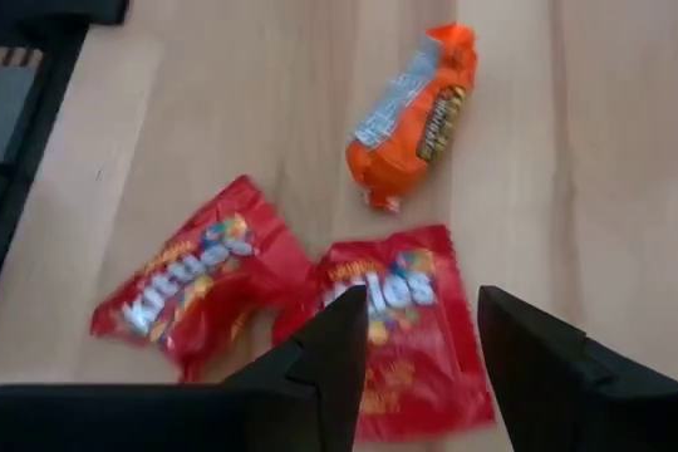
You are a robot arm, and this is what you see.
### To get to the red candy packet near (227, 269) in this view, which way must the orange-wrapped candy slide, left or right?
left

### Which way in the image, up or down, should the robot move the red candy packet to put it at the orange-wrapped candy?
up

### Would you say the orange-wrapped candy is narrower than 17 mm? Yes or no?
No.

